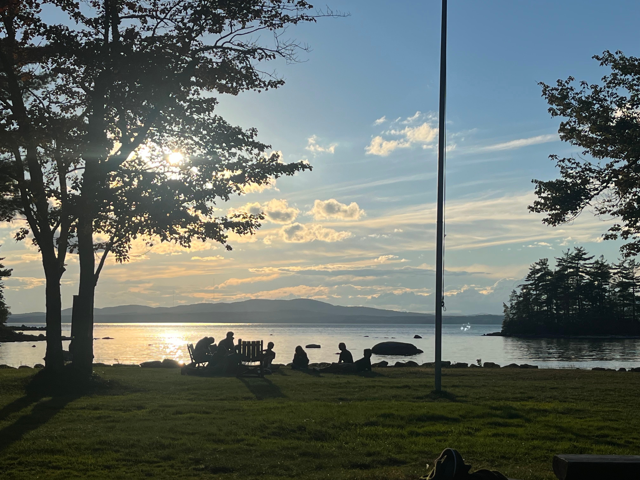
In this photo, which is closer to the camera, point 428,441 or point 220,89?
point 428,441

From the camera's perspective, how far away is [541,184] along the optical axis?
2264cm

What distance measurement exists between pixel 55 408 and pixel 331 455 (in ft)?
25.0

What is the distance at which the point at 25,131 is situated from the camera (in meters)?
15.8

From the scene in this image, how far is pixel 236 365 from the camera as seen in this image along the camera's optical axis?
21938mm

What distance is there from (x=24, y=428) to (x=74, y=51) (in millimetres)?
10743

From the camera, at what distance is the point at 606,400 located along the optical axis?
50.1 ft

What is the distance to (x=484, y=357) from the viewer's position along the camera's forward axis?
2015 inches

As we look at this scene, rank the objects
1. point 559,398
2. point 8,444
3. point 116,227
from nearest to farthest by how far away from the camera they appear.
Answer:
point 8,444 < point 559,398 < point 116,227

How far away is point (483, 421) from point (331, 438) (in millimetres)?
3549

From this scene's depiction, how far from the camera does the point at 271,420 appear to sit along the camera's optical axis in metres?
11.6

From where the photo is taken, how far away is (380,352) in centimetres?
6141

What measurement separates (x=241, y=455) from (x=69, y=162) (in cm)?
1542

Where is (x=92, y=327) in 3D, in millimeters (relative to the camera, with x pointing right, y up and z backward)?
(-8516, -3274, -21844)

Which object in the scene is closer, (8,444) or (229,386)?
(8,444)

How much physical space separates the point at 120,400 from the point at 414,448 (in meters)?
8.22

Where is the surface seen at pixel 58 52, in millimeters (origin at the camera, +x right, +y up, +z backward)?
(-7576, 5433, -16891)

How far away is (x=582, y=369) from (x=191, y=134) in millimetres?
21056

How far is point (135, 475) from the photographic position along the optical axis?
7980 mm

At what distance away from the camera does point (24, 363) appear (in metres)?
40.2

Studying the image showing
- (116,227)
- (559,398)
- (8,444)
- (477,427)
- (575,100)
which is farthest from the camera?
(575,100)

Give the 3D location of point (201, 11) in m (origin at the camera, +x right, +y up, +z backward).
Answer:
(-3.55, 6.81, -17.44)

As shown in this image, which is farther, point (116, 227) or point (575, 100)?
point (575, 100)
